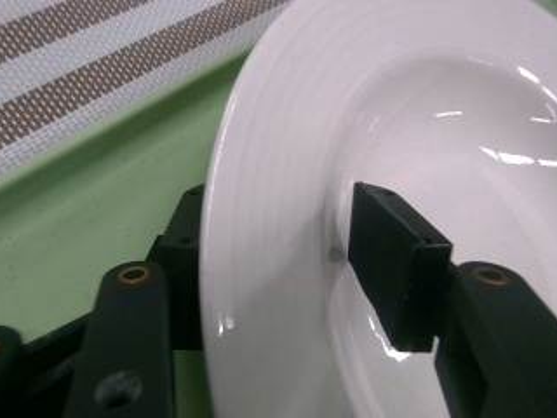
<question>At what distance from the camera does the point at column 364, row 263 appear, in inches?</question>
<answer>About 3.5 inches</answer>
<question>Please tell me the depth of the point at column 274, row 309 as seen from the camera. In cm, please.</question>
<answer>About 7.6 centimeters</answer>
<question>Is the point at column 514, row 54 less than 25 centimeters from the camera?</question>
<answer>Yes</answer>
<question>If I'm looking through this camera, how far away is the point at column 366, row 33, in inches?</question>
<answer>About 4.0 inches</answer>
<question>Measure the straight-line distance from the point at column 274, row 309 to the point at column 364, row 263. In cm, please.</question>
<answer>About 2.5 centimeters</answer>
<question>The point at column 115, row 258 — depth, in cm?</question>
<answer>About 9.7 centimeters</answer>
